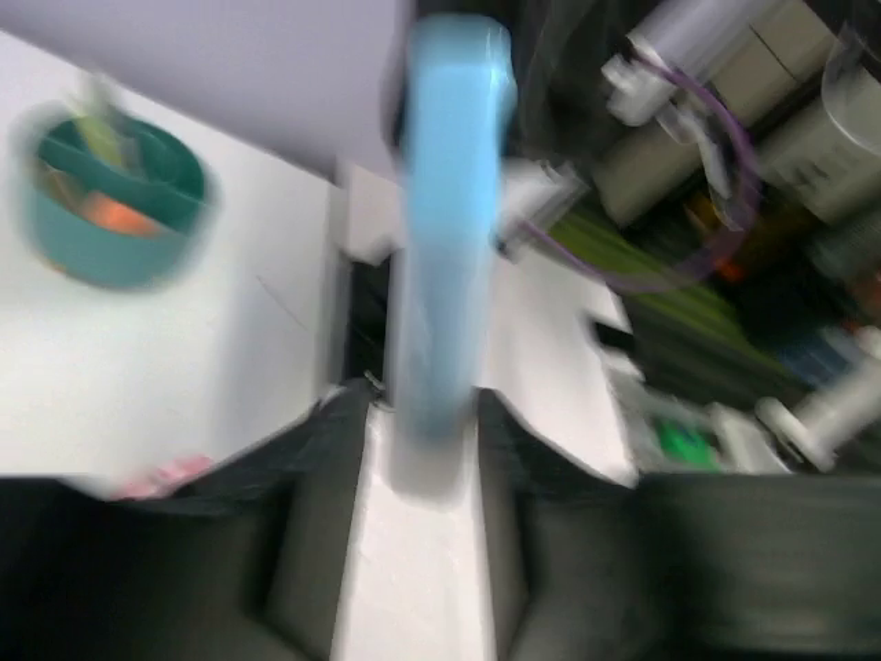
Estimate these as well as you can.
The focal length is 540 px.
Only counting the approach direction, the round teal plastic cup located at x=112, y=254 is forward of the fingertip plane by 25.5 centimeters.
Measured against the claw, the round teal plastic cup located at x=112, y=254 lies left.
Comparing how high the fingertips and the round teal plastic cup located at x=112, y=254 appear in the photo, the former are lower.
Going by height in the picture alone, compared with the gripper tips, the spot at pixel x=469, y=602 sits lower.
